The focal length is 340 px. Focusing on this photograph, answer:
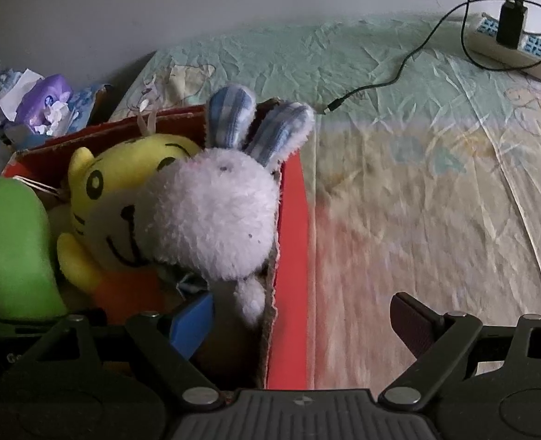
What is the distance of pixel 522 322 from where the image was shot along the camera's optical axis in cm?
7.3

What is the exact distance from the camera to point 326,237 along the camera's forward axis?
1.021 feet

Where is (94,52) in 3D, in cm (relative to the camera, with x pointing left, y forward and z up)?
(40.7, 64.1, 36.8)

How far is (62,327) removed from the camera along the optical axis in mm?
79

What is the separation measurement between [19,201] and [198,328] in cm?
18.0

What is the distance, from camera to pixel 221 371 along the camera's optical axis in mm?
170

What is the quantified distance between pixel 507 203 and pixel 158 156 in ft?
1.039

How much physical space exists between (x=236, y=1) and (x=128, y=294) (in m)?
0.549

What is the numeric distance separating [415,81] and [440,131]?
0.337ft

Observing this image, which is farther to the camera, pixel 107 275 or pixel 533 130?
pixel 533 130

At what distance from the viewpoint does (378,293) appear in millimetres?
272

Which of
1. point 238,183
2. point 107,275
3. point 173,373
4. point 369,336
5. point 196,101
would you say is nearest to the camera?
point 173,373

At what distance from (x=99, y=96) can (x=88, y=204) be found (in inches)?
20.53

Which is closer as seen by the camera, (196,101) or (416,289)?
(416,289)

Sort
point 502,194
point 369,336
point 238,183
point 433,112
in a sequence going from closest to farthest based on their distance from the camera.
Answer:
1. point 238,183
2. point 369,336
3. point 502,194
4. point 433,112

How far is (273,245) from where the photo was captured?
16.6 centimetres

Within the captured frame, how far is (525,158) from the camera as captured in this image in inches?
12.07

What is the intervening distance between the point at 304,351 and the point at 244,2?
22.63 inches

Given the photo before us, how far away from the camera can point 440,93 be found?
38.8 cm

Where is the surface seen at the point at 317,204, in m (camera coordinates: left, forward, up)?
(-0.045, 0.333, 0.015)

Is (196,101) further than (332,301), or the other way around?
(196,101)

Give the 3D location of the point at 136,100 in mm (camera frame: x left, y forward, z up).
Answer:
(227, 522, 196)

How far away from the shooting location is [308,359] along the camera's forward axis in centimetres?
25.4
